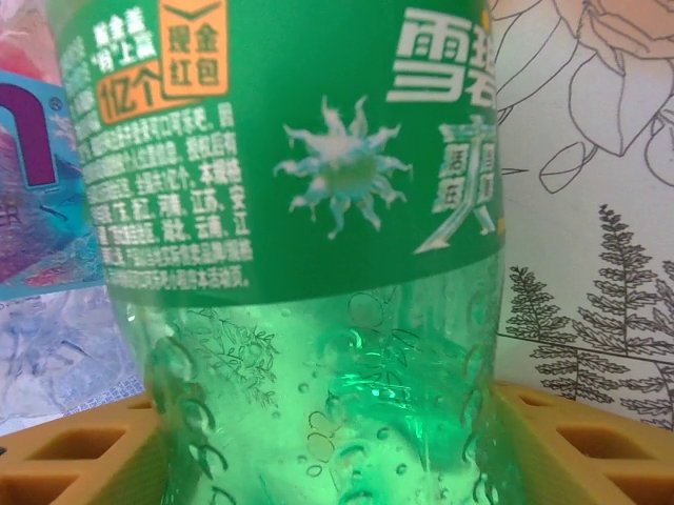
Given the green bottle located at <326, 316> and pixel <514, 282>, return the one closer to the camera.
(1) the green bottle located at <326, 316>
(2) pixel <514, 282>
(1) the green bottle located at <326, 316>
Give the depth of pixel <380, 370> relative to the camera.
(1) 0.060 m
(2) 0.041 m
(1) 0.060 m
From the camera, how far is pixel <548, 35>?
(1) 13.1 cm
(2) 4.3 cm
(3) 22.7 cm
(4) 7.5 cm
(4) 7.5 cm
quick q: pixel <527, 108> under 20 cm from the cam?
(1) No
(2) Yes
(2) Yes
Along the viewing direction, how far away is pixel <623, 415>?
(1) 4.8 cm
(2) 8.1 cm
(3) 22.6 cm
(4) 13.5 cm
(2) 8.1 cm
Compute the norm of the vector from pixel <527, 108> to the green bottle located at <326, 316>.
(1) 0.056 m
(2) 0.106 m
(1) 0.056 m
